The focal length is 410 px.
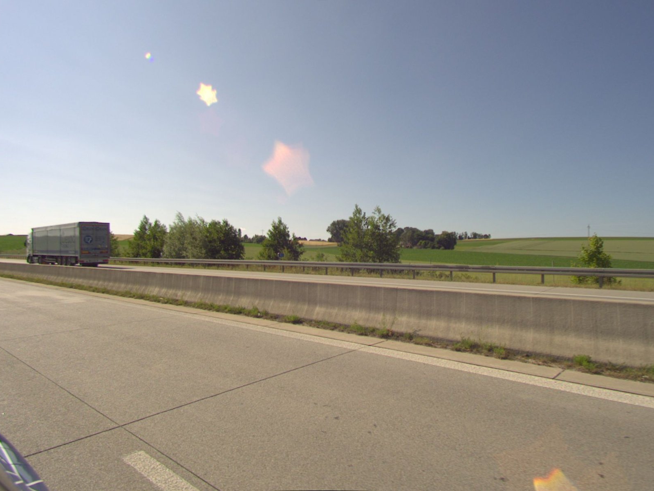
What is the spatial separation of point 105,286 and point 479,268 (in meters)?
15.6

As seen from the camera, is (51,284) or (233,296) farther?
(51,284)

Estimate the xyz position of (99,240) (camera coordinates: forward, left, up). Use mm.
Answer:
(34810, 19441, 433)

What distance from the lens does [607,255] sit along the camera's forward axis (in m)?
21.5

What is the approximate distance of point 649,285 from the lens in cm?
1550

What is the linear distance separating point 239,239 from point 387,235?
18363 millimetres

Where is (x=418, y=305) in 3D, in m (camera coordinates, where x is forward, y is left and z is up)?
(6.77, -1.51, -0.96)

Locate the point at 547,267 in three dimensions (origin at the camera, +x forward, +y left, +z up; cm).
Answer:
(1672, -901, -86)

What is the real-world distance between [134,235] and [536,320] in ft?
177

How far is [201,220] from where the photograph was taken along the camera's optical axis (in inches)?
1867

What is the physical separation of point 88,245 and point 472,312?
35.9m

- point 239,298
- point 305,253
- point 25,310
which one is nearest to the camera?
point 239,298

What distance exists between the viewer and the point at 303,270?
2610 centimetres

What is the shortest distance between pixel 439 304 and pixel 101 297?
37.9ft

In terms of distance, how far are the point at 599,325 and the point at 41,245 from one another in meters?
49.7

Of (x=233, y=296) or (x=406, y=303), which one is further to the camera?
(x=233, y=296)

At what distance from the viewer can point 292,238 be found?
35.9 metres

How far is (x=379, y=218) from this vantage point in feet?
93.2

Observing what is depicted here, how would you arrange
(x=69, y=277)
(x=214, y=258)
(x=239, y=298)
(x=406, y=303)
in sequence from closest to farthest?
(x=406, y=303) < (x=239, y=298) < (x=69, y=277) < (x=214, y=258)

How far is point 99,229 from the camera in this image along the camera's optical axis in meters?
34.8

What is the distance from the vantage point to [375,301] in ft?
23.8

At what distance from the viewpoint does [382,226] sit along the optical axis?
28371 millimetres

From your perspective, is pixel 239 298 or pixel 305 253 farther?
pixel 305 253
